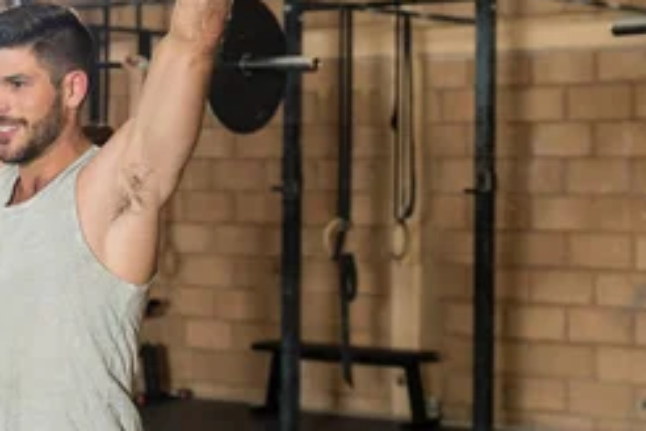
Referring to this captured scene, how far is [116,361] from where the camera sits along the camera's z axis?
220cm

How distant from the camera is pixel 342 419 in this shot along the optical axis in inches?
283

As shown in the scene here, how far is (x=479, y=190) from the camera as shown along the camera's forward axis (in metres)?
5.68

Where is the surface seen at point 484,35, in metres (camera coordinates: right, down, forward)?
(0.53, -0.59, 5.67)

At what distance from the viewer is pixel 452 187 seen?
7080 millimetres

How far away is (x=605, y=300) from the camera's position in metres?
6.64

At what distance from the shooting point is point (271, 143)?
25.0 feet

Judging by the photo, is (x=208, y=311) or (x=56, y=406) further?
(x=208, y=311)

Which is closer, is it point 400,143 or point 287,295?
point 287,295

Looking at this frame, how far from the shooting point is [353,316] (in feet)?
24.0

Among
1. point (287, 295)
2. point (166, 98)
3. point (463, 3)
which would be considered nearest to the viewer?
point (166, 98)

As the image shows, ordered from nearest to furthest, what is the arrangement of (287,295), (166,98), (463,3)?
(166,98) → (287,295) → (463,3)

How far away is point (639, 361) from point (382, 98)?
1.57 meters

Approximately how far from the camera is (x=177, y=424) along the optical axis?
700cm

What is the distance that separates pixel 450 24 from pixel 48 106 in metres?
4.97

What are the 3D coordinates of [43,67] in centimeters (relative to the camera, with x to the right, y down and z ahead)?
(-36, -19, 223)

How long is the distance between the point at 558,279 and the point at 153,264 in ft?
15.5

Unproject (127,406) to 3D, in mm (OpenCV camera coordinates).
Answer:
(-252, 245, 2222)

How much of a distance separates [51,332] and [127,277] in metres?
0.12

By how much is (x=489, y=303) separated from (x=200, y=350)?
2.43 metres

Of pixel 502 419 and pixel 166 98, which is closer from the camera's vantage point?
pixel 166 98

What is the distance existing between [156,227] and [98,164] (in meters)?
0.11

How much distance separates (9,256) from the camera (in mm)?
2203
